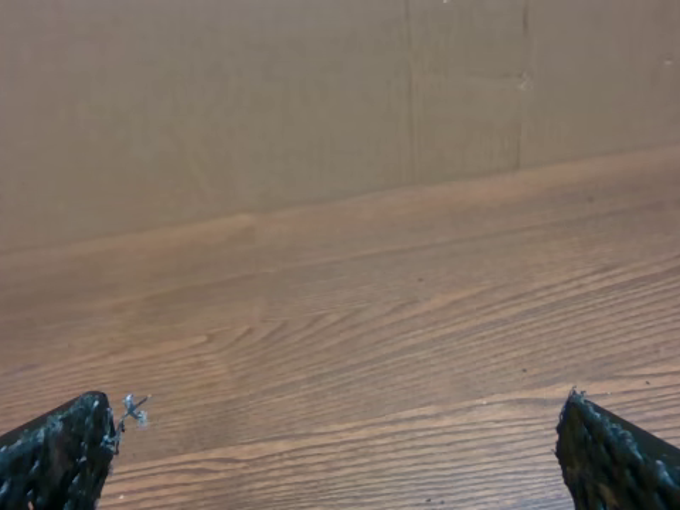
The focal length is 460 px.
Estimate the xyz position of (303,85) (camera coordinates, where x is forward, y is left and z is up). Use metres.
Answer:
(0.556, 0.044, 0.204)

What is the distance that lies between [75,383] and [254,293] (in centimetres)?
16.6

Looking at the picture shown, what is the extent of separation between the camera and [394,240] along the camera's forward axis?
1.647 feet

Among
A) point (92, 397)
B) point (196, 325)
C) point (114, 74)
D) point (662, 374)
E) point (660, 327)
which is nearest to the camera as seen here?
point (92, 397)

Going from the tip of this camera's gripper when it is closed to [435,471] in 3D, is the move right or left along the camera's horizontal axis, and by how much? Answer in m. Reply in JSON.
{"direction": "right", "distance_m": 0.056}

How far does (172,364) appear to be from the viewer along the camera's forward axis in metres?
0.372

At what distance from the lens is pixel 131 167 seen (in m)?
0.576

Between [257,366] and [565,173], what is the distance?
1.547 ft

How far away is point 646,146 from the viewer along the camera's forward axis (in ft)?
2.100

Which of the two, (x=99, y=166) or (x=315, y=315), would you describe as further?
(x=99, y=166)

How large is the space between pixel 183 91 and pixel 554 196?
1.497 feet

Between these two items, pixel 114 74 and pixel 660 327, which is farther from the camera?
pixel 114 74

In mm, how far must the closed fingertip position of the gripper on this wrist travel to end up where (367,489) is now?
192

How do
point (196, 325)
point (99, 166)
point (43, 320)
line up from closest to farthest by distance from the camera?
point (196, 325), point (43, 320), point (99, 166)

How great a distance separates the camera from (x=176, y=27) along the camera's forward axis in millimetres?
511

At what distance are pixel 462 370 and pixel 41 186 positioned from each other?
0.549 m

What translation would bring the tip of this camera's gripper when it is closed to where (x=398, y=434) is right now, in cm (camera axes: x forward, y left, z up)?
(19.3, -3.8, -7.9)

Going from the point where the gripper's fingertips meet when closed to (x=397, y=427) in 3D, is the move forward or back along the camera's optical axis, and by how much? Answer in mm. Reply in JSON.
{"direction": "forward", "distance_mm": 197}

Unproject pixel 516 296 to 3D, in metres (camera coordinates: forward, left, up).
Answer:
(0.391, -0.150, -0.036)

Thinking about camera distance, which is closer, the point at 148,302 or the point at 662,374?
the point at 662,374

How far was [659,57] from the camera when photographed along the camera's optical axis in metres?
0.586

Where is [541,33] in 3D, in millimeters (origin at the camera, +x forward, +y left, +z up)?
(558, -246, 271)

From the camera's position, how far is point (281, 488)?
0.875 feet

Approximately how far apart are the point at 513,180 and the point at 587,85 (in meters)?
0.155

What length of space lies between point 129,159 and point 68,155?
0.234ft

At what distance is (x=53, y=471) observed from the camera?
76mm

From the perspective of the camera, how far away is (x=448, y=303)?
1.296ft
